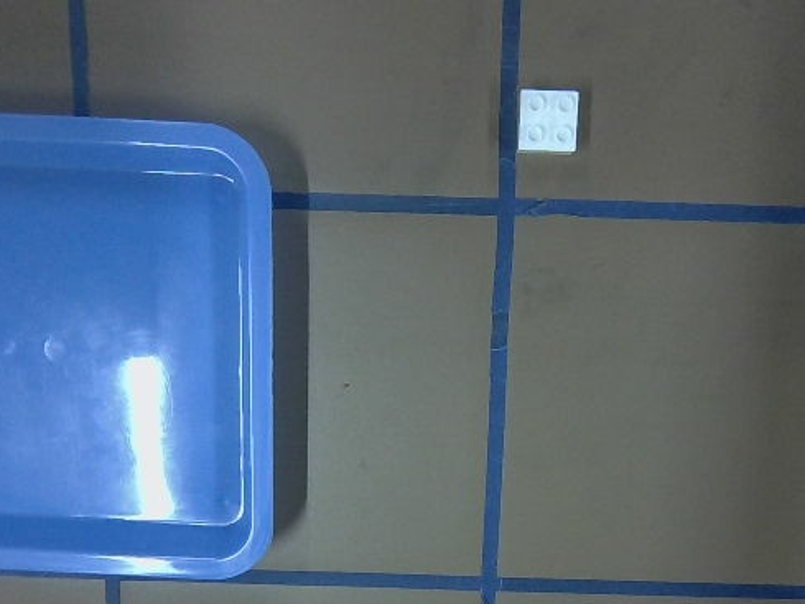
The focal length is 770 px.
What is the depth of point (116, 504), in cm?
48.7
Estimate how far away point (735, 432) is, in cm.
47.7
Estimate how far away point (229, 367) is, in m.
0.47
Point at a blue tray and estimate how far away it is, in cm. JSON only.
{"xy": [106, 255], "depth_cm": 45.3}
